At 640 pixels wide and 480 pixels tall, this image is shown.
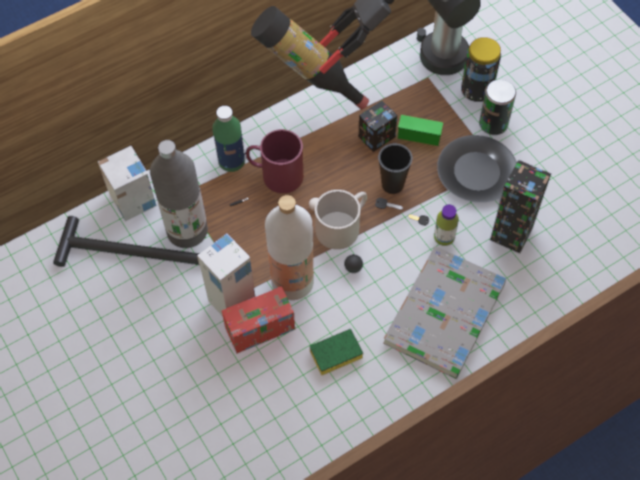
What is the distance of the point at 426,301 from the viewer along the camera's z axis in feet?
6.84

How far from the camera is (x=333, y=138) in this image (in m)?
2.31

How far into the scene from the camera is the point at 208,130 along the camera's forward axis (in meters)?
2.88

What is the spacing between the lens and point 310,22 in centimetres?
276.0

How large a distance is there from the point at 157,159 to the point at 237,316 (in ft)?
1.11

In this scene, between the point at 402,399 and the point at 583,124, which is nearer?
the point at 402,399

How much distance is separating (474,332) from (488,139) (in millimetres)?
473

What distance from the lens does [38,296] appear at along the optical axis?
83.75 inches

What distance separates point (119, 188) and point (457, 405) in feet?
2.83

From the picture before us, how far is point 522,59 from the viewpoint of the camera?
7.920ft

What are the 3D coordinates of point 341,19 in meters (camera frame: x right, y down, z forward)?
(0.045, -0.466, 2.199)

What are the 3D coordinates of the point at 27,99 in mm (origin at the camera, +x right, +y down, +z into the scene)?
(-669, -321, 2378)

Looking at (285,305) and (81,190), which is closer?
(285,305)

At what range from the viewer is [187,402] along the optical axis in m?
2.01

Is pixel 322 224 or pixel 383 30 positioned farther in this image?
pixel 383 30

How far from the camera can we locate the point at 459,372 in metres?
2.02

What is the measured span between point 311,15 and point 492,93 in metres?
0.71
